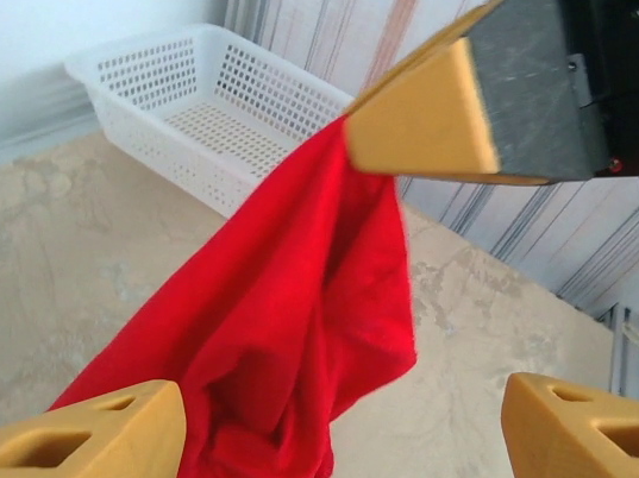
Depth of the point at (x=519, y=343) from the viewer?
Options: 1192 mm | 550 mm
-> 550 mm
If I'm looking through this camera, how far away is the point at (x=70, y=93)?
Options: 996 mm | 652 mm
-> 652 mm
Could you estimate how far the point at (x=8, y=420) is from the camera?
Options: 348 mm | 641 mm
-> 348 mm
Measure how much further back the point at (x=450, y=465) is relative to the point at (x=231, y=297).
Options: 162 mm | 267 mm | 98 mm
-> 267 mm
Compute the depth of the point at (x=631, y=111) in camera coordinates.
Options: 131 mm | 530 mm | 263 mm
-> 131 mm
camera to the point at (x=94, y=134) distance pls
Options: 597 mm | 840 mm
-> 597 mm
Give me the direct distance from the point at (x=519, y=343) to the point at (x=631, y=111).
Options: 743 mm | 1167 mm | 473 mm
-> 473 mm
